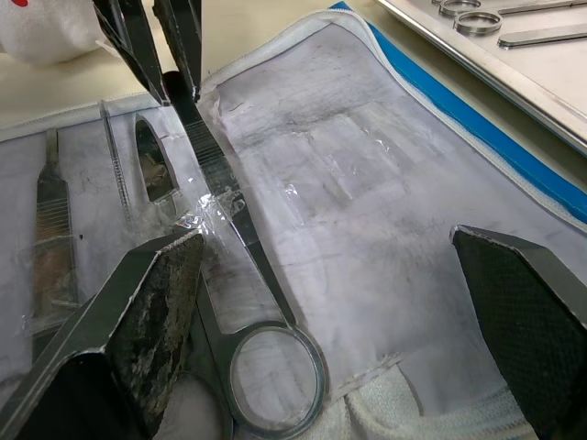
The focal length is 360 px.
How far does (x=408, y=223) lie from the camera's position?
0.110 m

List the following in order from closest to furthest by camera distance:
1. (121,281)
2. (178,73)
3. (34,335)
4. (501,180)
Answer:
(121,281), (34,335), (501,180), (178,73)

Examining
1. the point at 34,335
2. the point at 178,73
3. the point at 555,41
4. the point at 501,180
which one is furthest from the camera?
the point at 555,41

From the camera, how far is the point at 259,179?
0.407 ft

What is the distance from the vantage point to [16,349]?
0.093m

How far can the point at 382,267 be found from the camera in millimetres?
103

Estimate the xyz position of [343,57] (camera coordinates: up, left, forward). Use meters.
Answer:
(0.072, -0.022, 0.164)

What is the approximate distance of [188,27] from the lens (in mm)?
131

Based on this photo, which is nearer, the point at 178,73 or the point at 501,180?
the point at 501,180

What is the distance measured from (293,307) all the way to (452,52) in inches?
5.19

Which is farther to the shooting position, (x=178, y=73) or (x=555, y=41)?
(x=555, y=41)

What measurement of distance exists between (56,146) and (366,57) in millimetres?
136

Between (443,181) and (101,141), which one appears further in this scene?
(101,141)

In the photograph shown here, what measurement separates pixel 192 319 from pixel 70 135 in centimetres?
10.5

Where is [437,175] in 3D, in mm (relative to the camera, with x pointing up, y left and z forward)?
(14, -48, 121)

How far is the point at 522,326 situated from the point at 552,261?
0.046 ft

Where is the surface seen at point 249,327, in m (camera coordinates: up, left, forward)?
(-0.029, 0.012, 0.095)

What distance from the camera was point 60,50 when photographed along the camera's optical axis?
0.186 meters

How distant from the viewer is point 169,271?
0.254 ft

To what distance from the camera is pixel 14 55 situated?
180mm

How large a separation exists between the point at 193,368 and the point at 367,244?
0.058 meters

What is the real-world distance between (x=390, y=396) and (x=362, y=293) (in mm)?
26

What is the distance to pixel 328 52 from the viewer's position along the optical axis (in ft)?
0.547
